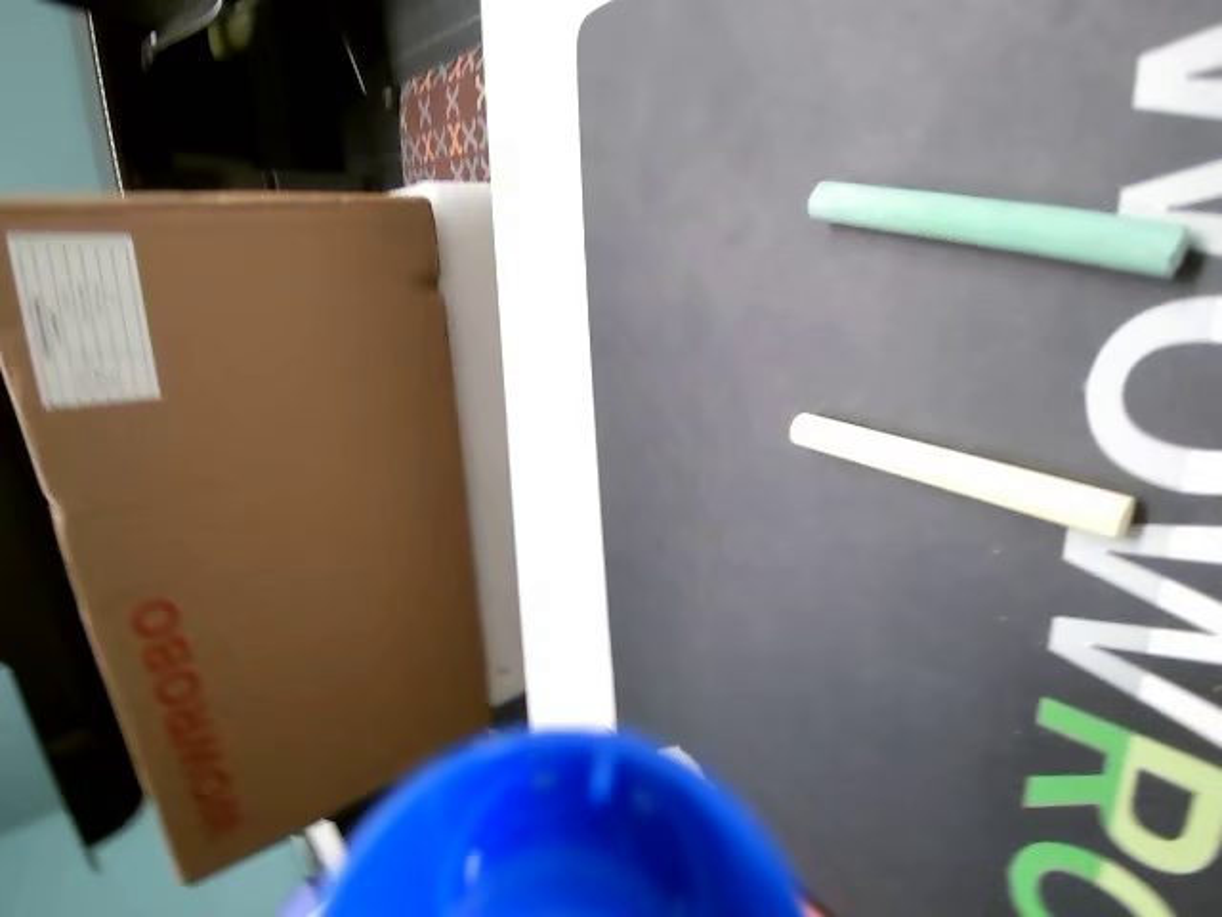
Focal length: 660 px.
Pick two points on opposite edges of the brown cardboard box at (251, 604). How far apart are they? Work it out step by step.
True size ≈ 40.6 cm
Edges: (208, 196), (277, 838)
Size in pixels = √((277 - 208)² + (838 - 196)²) = 646 px
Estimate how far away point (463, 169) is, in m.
0.580
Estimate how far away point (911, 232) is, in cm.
15.7
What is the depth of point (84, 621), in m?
0.350
